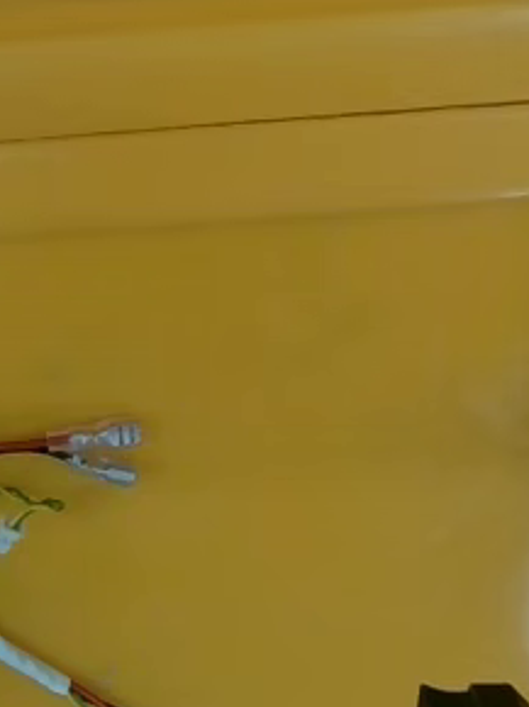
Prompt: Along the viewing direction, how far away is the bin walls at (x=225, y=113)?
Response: Measured from the camera, the bin walls at (x=225, y=113) is 14.3 centimeters away.

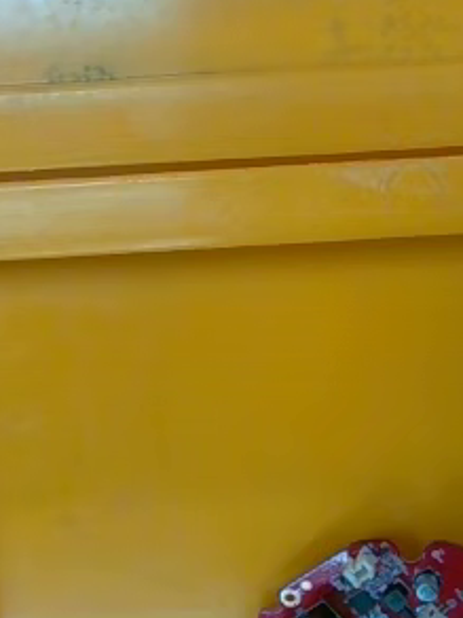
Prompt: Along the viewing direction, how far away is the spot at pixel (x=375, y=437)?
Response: Measured from the camera, the spot at pixel (x=375, y=437) is 23.8 centimeters away.

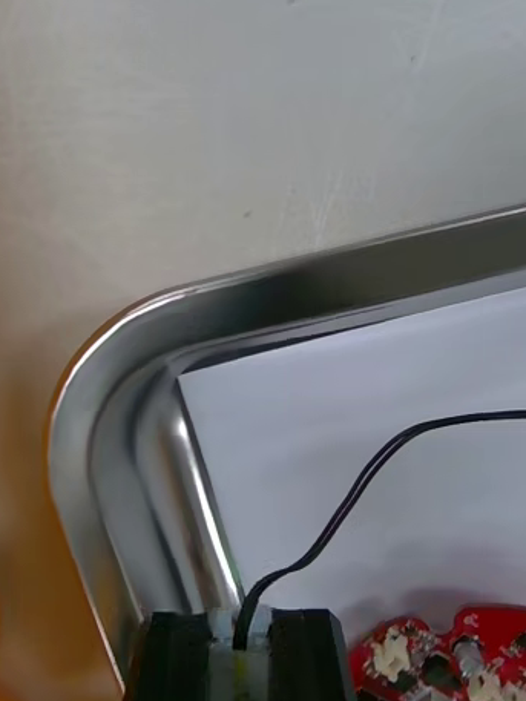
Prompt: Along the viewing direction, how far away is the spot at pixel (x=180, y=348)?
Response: Measured from the camera, the spot at pixel (x=180, y=348) is 11.7 centimeters away.

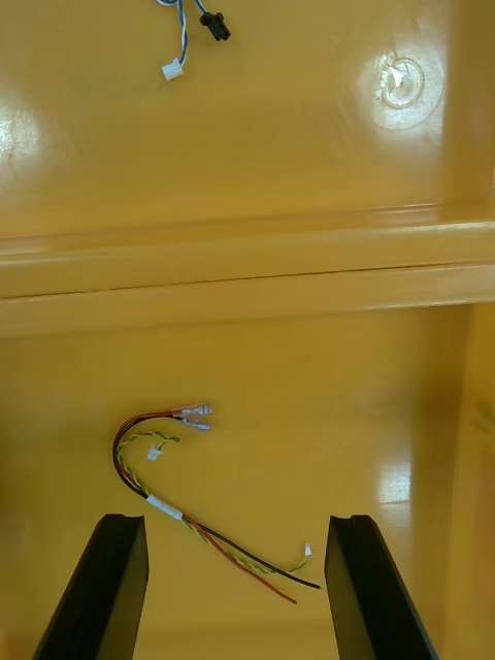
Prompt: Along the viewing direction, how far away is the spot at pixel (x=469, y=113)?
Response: Measured from the camera, the spot at pixel (x=469, y=113) is 19.1 centimeters away.

